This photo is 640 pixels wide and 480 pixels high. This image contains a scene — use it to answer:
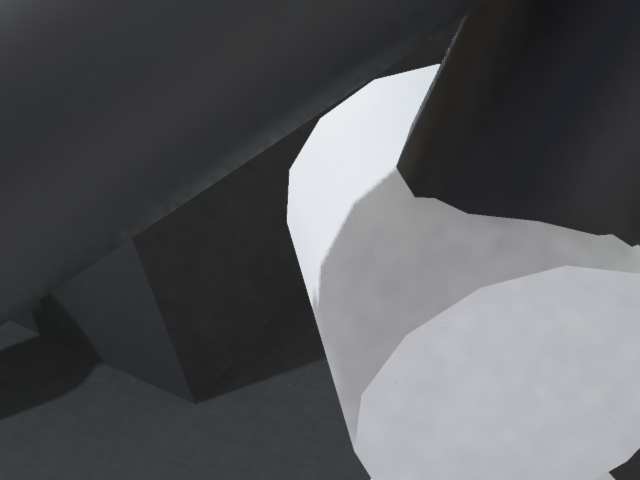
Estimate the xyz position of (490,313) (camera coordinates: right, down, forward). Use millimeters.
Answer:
(43, 19, 244)

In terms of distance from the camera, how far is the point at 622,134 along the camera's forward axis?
0.24 metres

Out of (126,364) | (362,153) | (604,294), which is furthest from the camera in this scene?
(126,364)

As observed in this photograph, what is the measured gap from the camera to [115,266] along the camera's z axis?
0.49 meters

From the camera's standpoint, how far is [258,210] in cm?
54.8

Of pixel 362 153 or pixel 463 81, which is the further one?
pixel 362 153

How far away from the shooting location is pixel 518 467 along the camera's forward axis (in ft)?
0.94

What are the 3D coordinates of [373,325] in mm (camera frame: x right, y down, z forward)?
(14, 23, 258)

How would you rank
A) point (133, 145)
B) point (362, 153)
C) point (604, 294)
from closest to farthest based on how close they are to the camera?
point (133, 145)
point (604, 294)
point (362, 153)

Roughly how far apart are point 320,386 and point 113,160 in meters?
0.38

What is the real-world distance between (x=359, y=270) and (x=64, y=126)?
12.2 centimetres

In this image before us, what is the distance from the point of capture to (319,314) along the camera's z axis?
0.30 m

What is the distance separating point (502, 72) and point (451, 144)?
0.99 inches

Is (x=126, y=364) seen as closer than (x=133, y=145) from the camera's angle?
No

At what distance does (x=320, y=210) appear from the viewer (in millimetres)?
306

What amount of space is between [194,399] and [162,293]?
0.08m

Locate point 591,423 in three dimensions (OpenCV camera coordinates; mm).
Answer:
(80, 54, 281)

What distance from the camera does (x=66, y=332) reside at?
58.6 cm

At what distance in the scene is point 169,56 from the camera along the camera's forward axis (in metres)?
0.17

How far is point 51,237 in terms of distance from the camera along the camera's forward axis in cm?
18.3

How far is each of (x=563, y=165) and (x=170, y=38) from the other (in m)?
0.12

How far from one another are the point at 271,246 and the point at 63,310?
0.13m

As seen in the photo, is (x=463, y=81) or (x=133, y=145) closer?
(x=133, y=145)
